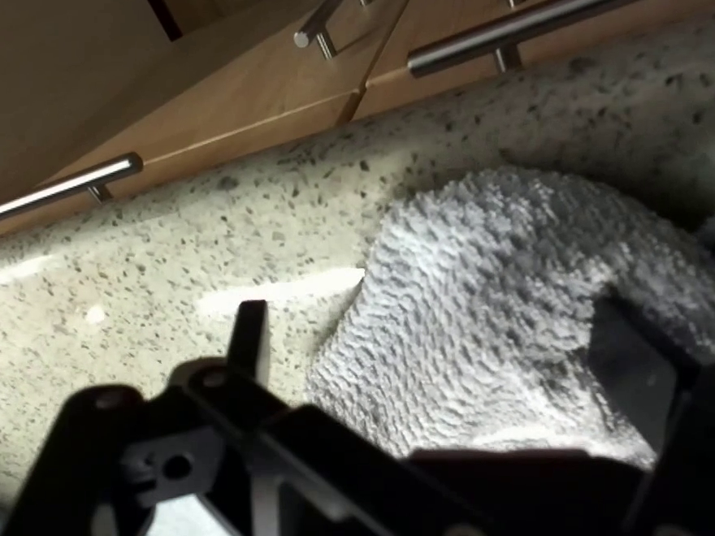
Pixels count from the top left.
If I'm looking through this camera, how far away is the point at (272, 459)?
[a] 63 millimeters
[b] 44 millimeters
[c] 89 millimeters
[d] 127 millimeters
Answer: [c] 89 millimeters
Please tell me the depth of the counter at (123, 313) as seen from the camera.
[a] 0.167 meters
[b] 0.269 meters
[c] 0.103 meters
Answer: [b] 0.269 meters
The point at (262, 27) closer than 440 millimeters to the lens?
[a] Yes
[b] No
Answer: [b] No
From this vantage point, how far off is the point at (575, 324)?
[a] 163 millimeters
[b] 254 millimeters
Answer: [a] 163 millimeters
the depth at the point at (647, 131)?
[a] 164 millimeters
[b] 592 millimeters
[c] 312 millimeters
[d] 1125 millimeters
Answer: [a] 164 millimeters
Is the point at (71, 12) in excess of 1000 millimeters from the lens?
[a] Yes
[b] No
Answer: [b] No
